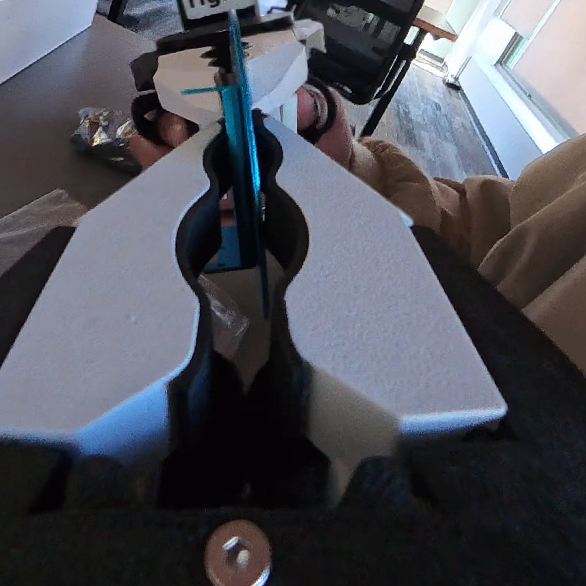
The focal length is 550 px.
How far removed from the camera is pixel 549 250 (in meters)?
0.37

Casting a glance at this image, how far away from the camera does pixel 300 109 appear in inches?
10.32

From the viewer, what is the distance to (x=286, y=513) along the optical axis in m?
0.06

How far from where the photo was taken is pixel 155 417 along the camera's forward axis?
7.1 centimetres

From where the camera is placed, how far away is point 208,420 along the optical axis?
30.9cm

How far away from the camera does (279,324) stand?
81 mm
